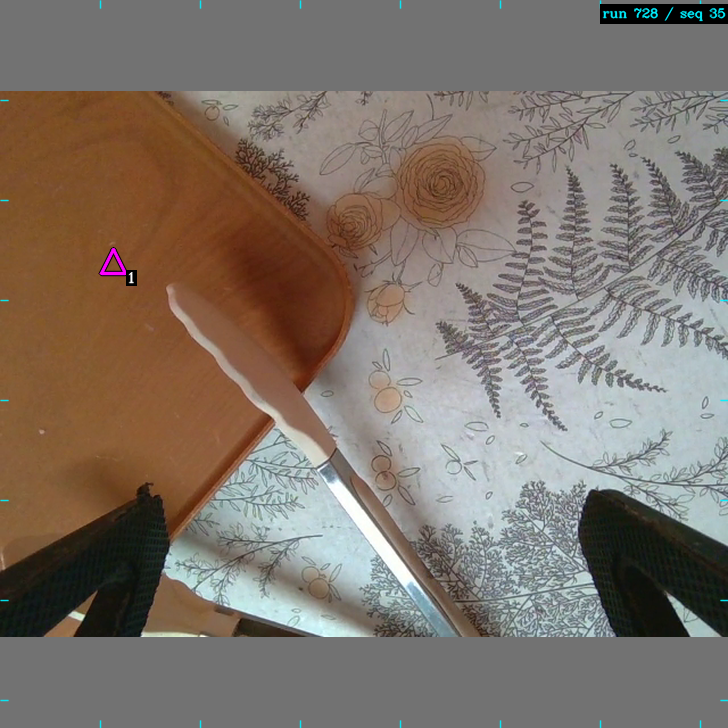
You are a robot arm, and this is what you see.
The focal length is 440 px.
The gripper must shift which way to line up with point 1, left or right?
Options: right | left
left
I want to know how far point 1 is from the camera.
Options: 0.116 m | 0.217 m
0.217 m
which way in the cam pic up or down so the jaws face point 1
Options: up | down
up
